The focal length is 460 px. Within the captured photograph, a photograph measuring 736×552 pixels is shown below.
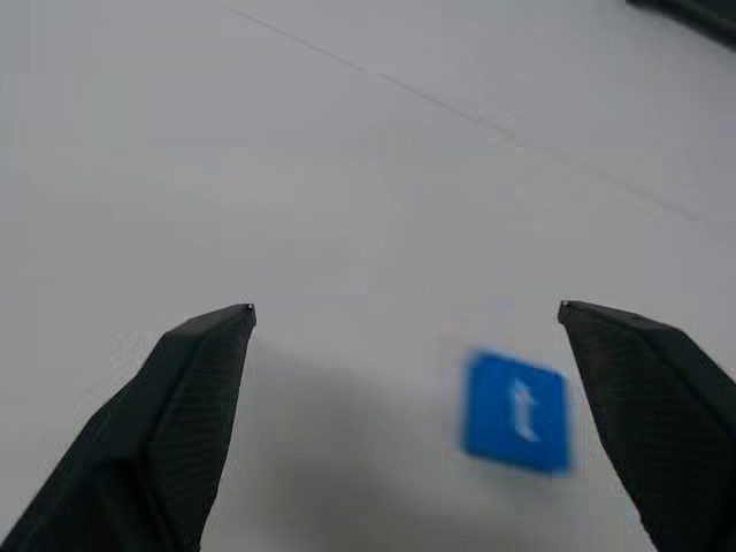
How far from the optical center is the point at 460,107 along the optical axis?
239mm

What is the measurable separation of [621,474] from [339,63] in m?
0.216

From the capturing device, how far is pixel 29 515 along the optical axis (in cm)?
5.5

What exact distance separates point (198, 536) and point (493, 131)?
223 millimetres

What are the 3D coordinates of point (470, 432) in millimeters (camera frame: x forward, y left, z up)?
(126, -30, -44)

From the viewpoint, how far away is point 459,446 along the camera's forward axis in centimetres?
12.3

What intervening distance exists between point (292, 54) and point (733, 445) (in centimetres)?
23.0

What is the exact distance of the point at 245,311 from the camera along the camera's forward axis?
97 millimetres

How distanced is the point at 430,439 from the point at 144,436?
0.082m

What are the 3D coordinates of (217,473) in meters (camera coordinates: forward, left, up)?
(0.079, 0.025, -0.034)

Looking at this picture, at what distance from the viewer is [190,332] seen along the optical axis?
77 millimetres

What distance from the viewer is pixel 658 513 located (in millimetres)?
73

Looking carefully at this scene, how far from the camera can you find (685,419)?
67 millimetres

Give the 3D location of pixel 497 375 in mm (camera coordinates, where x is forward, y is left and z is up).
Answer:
(136, -41, -30)

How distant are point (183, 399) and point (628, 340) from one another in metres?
0.072

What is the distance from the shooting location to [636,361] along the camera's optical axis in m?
0.075

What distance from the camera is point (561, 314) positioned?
106mm
